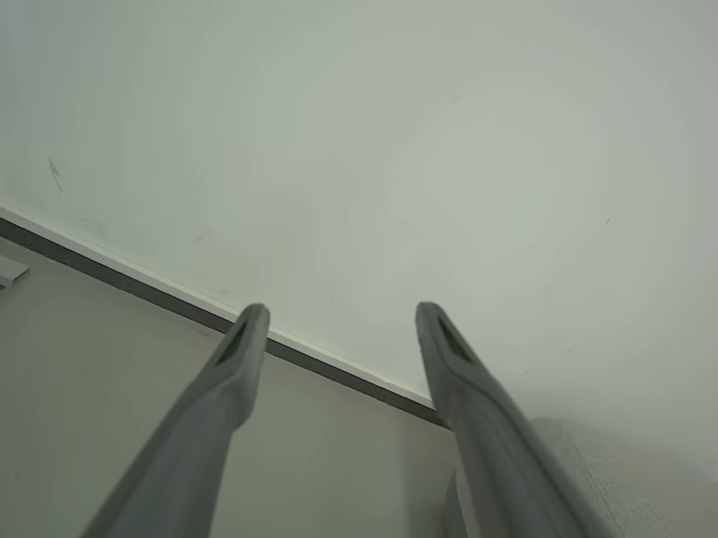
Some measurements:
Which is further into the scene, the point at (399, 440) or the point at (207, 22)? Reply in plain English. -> It's the point at (399, 440).
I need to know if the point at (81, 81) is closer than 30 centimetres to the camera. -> No.
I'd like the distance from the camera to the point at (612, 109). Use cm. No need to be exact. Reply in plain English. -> Looks like 58 centimetres.
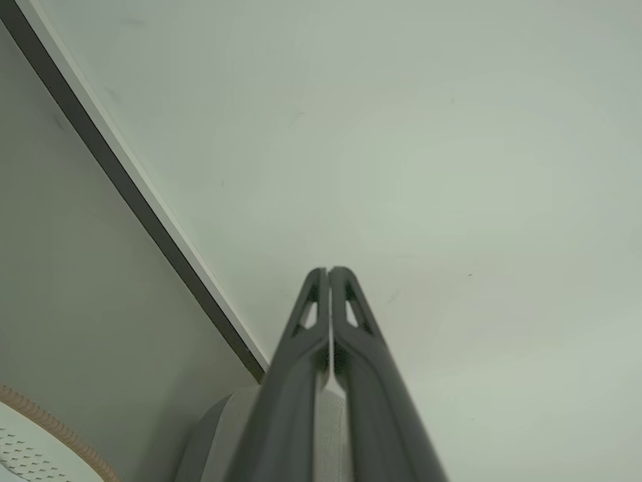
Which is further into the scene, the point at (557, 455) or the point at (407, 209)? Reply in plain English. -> It's the point at (557, 455).
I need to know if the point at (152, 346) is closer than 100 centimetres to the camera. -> Yes.
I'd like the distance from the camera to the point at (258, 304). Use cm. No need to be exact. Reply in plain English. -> Looks like 85 centimetres.
